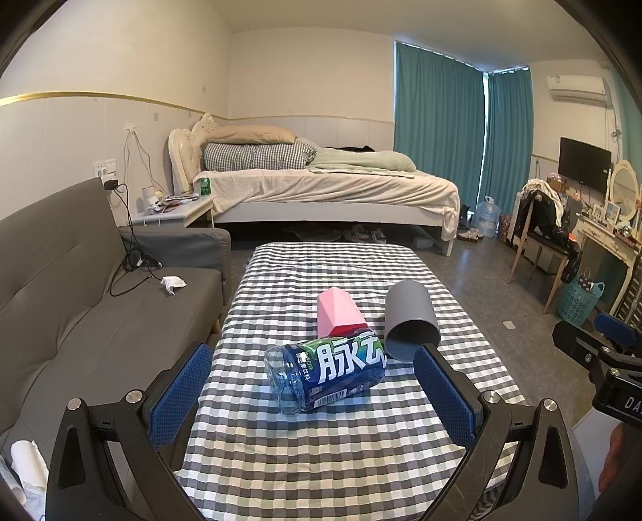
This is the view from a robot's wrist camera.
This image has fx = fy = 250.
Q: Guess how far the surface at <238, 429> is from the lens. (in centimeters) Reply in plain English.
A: That's 20.2 cm.
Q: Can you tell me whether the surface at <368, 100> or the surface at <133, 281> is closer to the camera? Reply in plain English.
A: It looks like the surface at <133, 281> is nearer.
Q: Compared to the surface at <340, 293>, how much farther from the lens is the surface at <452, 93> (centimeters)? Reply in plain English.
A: 201.4 cm behind.
